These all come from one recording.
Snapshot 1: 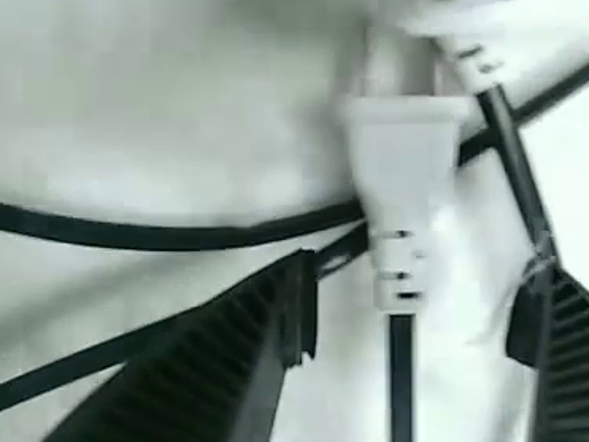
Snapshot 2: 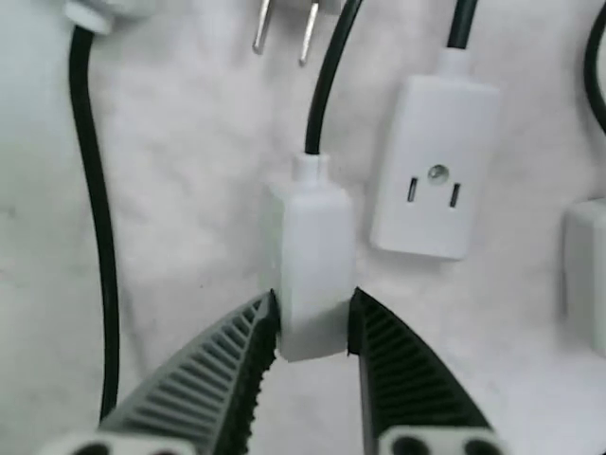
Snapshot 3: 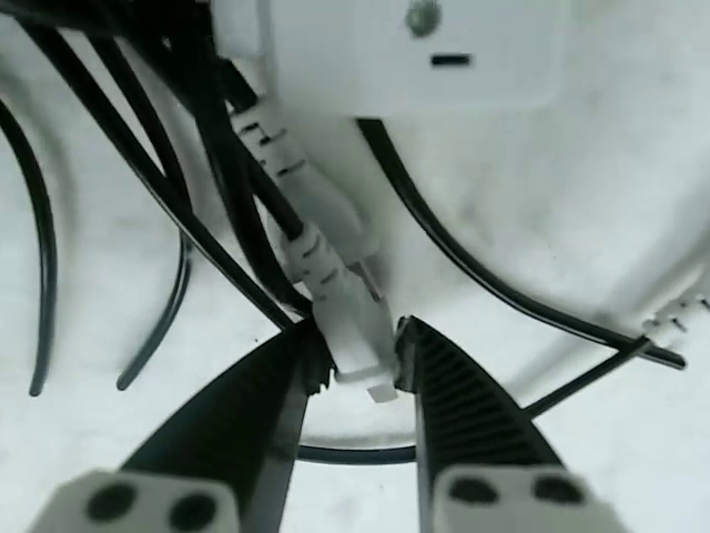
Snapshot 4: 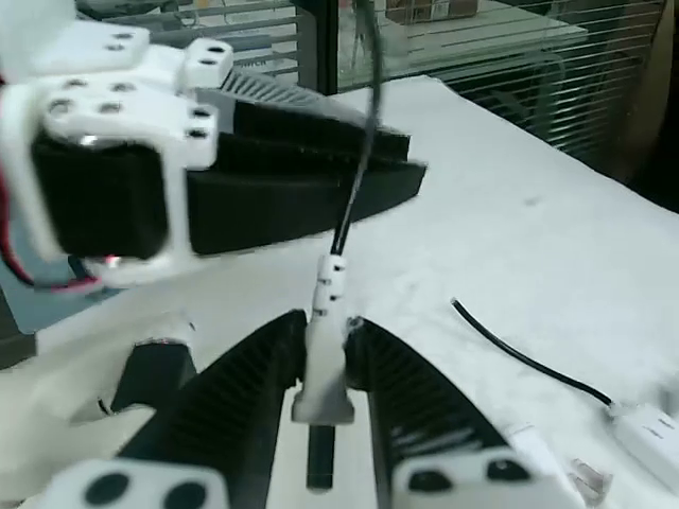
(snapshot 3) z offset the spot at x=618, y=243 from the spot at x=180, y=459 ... 0.04 m
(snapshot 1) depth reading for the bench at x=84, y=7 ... 0.13 m
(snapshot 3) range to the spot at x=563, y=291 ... 0.13 m
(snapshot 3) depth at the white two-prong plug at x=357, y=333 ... 0.12 m
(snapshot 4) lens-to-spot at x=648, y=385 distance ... 0.32 m
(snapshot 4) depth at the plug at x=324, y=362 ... 0.13 m
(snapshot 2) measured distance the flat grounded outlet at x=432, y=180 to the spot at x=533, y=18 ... 0.05 m
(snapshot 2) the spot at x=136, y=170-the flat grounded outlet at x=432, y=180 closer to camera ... The flat grounded outlet at x=432, y=180
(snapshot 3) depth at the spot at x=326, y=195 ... 0.12 m
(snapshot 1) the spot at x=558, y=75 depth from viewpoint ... 0.13 m
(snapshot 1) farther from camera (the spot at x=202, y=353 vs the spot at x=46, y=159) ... The spot at x=46, y=159
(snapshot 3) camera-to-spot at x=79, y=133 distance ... 0.11 m
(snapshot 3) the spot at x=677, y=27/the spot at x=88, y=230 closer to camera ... The spot at x=677, y=27
